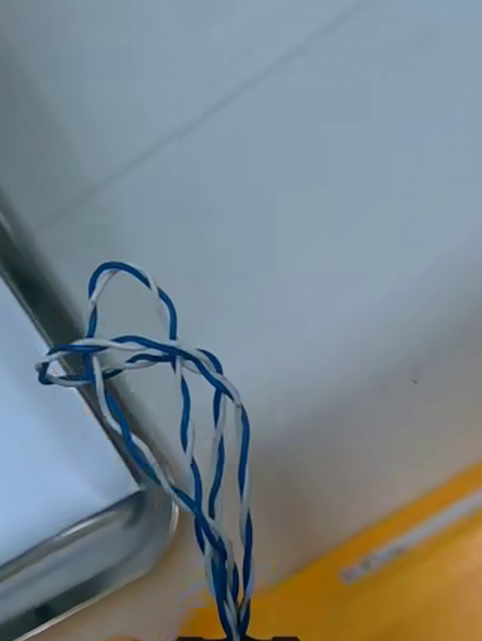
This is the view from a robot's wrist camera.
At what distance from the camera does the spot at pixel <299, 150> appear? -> The camera is 0.24 metres from the spot at pixel <299, 150>.
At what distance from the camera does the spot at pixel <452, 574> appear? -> The camera is 0.20 metres from the spot at pixel <452, 574>.
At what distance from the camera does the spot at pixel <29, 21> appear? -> The camera is 0.23 metres from the spot at pixel <29, 21>.
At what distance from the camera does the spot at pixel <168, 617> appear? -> The camera is 0.27 metres from the spot at pixel <168, 617>.
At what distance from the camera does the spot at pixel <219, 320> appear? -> The camera is 0.25 metres from the spot at pixel <219, 320>.
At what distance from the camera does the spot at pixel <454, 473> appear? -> The camera is 0.26 metres from the spot at pixel <454, 473>.
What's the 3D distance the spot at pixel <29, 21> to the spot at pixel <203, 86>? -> Best guess: 0.07 metres.
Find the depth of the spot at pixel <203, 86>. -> I'd say 0.24 metres.
